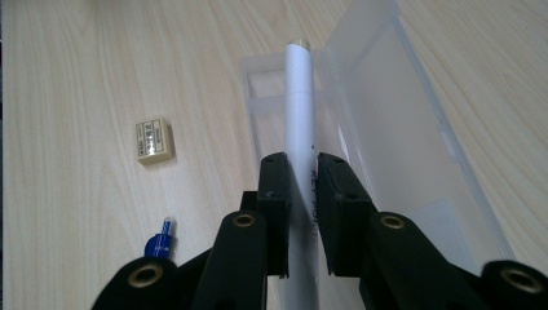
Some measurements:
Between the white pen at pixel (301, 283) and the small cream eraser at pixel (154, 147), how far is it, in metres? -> 0.159 m
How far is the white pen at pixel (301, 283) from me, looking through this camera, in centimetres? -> 8.2 cm
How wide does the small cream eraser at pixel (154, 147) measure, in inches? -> 0.9 in
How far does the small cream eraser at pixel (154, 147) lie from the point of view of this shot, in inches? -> 8.0 in
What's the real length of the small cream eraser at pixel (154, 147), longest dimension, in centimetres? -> 3.3 cm
